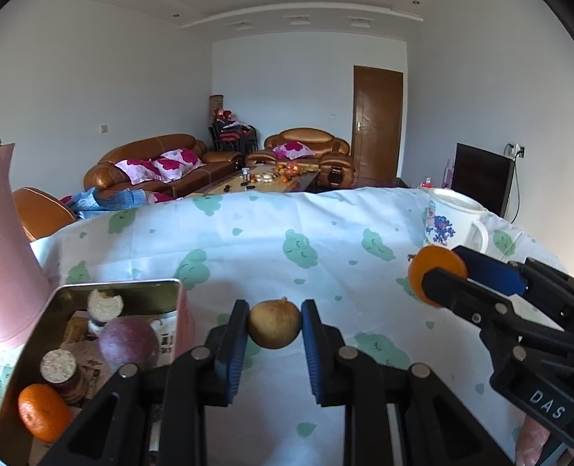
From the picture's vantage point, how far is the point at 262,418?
0.423 feet

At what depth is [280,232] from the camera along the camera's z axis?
34.1cm

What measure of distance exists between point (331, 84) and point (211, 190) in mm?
3236

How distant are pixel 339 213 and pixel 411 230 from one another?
0.447 feet

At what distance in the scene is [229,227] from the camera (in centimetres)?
32.6

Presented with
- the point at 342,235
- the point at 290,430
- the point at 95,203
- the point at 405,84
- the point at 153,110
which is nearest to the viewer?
the point at 290,430

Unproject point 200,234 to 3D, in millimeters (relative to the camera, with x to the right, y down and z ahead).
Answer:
(-116, 1, 312)

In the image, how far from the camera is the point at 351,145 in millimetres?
3988

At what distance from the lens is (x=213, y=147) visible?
400.1 centimetres

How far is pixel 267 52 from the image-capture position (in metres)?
3.488

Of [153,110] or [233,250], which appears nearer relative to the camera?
[233,250]

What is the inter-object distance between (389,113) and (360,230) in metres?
4.228

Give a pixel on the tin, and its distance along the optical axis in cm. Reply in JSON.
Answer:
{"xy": [115, 288], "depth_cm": 18.0}

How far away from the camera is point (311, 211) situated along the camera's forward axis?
0.361m

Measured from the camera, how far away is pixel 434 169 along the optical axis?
2.520 metres

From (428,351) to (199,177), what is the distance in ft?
8.766

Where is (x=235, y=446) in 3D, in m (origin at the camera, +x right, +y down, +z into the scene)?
(-0.031, 0.136, 0.108)

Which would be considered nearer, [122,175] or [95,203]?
[95,203]
